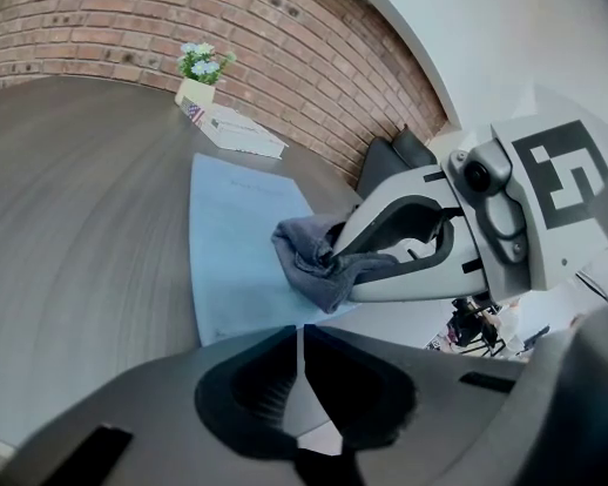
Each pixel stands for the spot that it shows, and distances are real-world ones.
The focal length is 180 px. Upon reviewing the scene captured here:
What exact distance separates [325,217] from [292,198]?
10.6cm

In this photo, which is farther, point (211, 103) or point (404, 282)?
point (211, 103)

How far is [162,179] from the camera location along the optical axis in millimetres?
139

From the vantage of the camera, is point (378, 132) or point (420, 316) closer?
point (420, 316)

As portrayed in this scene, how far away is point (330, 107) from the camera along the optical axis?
650 millimetres

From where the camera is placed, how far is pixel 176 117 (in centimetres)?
26.6

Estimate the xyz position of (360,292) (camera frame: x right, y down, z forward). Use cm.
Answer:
(4.0, 3.5, 12.0)

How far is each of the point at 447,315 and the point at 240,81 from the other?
906 millimetres

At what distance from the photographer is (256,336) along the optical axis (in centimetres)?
8.7

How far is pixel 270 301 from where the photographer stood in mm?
111

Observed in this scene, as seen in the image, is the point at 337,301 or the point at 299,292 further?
the point at 299,292

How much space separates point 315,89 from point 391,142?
46.0 centimetres

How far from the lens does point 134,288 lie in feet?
0.237

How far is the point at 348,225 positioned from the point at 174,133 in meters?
0.301

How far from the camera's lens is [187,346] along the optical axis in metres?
0.071

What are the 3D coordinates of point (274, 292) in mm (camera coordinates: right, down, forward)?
(-20, 34, 117)

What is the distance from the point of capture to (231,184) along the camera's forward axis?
18.2 centimetres

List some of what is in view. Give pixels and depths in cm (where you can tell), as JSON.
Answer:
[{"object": "small flower pot", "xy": [200, 75]}, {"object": "cloth", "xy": [311, 257], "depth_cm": 12.4}, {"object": "notebook", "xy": [242, 237], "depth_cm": 13.7}]
